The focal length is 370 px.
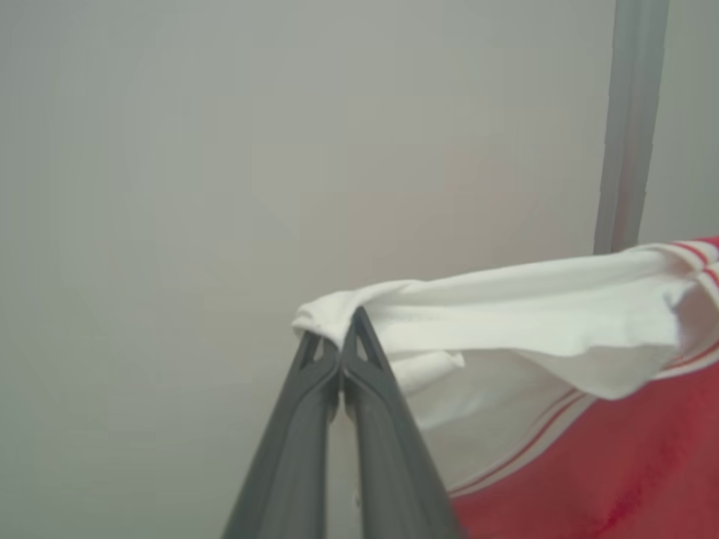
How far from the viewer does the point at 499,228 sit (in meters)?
0.371

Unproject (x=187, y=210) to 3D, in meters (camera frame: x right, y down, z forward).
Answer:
(-0.140, -0.047, 0.295)

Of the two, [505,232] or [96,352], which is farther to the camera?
[505,232]

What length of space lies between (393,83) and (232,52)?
0.130 meters

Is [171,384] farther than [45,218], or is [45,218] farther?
[171,384]

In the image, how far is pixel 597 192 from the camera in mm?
389

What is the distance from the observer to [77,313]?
29.8 centimetres

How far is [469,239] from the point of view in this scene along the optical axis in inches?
14.43

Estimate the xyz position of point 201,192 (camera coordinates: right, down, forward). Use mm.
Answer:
(-127, -62, 294)

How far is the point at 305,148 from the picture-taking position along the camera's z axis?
30.4 cm

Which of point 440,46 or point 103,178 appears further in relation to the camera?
point 440,46

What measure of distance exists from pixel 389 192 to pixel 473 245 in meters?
0.103

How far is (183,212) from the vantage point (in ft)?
0.968

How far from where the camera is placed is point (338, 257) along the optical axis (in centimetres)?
33.9

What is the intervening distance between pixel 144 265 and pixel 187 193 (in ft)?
0.232

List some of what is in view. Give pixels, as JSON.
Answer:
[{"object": "red-and-white fabric jersey", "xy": [655, 448]}]

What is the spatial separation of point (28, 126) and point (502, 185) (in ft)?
1.290

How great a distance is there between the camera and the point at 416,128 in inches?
12.69
